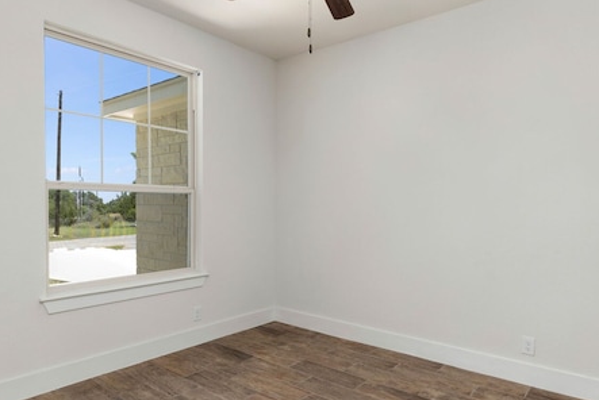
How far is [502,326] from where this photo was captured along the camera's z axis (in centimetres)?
277

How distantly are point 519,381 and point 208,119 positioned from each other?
315 centimetres

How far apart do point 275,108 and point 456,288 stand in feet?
8.25

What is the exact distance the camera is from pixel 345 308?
3685 mm

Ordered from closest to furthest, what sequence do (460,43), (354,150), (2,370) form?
(2,370) < (460,43) < (354,150)

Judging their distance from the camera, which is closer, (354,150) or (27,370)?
(27,370)

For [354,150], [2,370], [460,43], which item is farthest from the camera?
[354,150]

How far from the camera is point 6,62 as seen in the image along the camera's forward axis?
8.29ft

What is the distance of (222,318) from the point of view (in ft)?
12.3

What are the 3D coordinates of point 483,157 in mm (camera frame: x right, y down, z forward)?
(1335, -308, 2874)

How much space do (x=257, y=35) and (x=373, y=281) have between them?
2394 mm

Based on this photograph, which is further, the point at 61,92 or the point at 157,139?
the point at 157,139

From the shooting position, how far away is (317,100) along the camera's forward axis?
391 cm

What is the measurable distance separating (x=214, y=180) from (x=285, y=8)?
155cm

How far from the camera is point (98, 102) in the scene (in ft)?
9.98

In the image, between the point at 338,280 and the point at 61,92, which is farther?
the point at 338,280

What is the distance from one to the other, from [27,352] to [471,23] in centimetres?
371

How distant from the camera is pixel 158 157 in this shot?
3412mm

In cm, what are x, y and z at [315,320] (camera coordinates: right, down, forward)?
(16, 116, 389)

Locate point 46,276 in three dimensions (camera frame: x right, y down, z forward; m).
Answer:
(-1.61, 0.49, 2.69)

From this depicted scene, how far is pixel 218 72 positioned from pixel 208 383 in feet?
8.44

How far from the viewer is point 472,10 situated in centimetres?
293

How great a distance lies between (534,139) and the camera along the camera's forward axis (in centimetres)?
265
